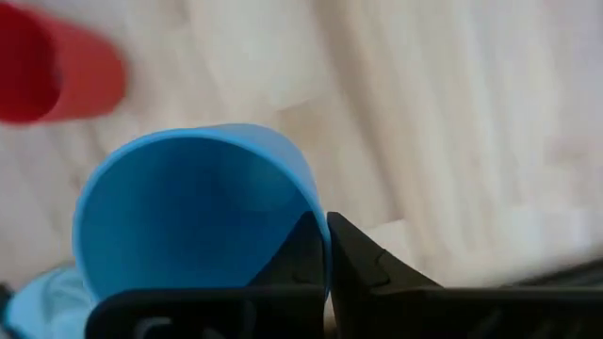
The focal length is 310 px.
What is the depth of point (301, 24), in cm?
29.0
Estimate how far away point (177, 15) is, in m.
0.287
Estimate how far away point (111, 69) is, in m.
0.267
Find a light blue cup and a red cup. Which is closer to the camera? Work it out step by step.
Light blue cup: pixel (195, 199), depth: about 15.4 cm
Red cup: pixel (44, 85), depth: about 28.0 cm
Compare the depths: 15.4 < 28.0
Closer: light blue cup
